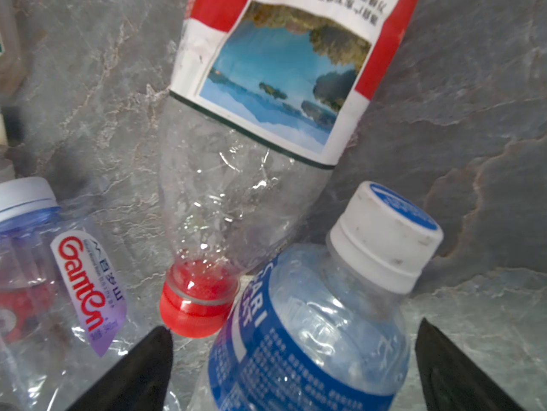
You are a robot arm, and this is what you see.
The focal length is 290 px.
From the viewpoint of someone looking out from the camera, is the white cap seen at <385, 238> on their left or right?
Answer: right
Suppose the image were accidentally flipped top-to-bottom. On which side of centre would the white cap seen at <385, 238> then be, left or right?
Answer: right
